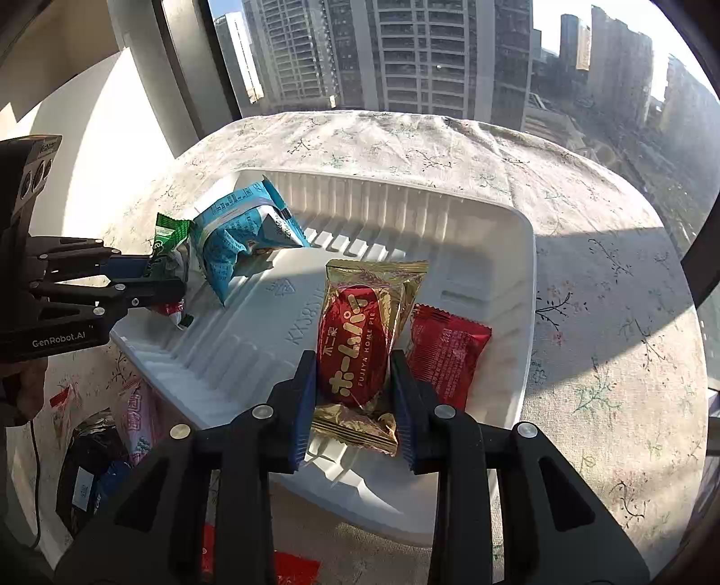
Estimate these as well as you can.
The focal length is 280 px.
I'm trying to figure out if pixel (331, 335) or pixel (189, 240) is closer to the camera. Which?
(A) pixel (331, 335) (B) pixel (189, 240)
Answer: A
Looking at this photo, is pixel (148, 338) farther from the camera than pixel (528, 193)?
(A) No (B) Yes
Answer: A
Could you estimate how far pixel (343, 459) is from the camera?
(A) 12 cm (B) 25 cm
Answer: A
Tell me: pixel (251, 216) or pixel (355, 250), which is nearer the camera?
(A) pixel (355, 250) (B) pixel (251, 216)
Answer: B
